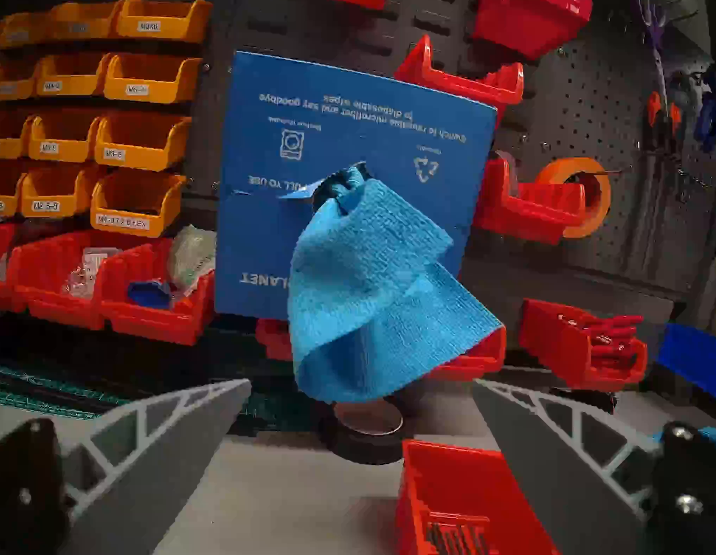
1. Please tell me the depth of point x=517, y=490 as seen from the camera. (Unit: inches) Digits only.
9.3
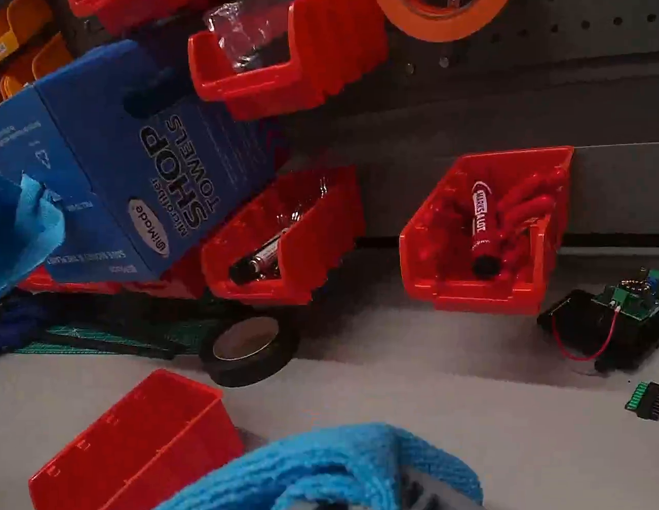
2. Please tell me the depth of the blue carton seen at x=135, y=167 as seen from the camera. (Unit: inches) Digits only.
17.1
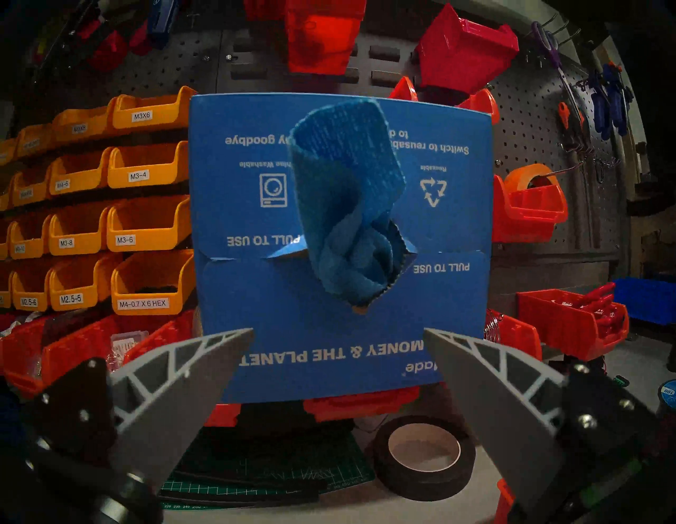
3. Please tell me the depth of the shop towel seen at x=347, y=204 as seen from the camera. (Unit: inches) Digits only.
4.0
